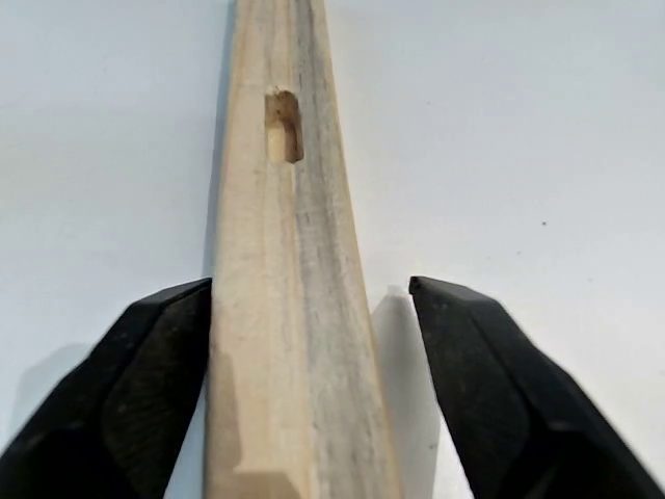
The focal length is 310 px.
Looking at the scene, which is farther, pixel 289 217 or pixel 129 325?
pixel 289 217

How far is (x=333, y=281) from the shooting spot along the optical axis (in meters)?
0.08

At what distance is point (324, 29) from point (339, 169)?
0.225 ft

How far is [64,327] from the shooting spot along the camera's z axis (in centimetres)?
9.9

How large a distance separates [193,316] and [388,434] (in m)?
0.06

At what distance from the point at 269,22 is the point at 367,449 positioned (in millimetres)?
151

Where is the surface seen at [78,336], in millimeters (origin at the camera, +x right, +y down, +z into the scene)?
(-78, 22, 99)

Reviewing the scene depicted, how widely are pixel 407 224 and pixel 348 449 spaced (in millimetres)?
81

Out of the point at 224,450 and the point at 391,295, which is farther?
the point at 391,295

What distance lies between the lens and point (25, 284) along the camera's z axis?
10.4 cm

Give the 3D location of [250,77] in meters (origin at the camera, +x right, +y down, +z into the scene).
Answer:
(-0.027, -0.068, 0.113)

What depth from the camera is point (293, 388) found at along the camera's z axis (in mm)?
73

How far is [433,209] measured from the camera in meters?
0.12

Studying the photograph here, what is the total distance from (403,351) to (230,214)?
0.225 feet

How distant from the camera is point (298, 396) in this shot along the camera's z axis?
2.84 inches

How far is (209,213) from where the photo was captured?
4.66 inches

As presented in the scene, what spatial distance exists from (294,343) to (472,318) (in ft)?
0.14

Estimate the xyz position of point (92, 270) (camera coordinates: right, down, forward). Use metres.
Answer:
(-0.079, 0.001, 0.107)

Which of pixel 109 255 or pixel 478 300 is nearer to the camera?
pixel 478 300

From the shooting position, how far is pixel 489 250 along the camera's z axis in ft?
0.39

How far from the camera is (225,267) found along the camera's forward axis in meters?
0.09
